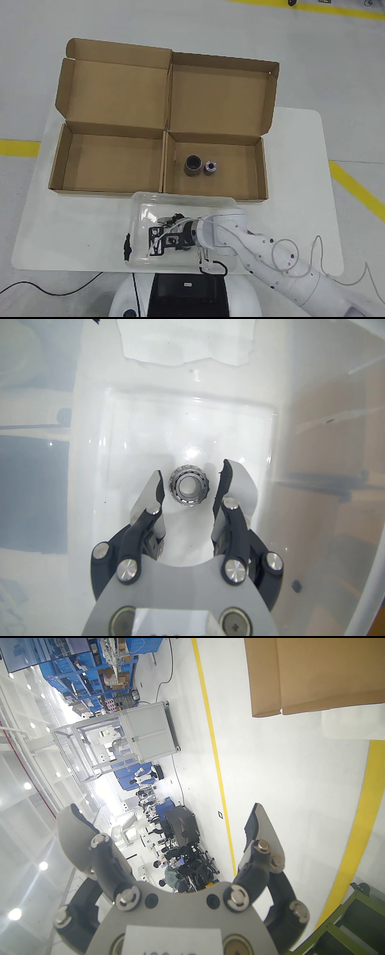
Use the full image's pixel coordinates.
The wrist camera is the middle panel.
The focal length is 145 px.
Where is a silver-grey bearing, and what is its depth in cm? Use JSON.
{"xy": [188, 487], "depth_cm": 13.9}
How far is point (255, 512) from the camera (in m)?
0.149
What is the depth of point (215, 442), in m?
0.142
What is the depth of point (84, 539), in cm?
14.0
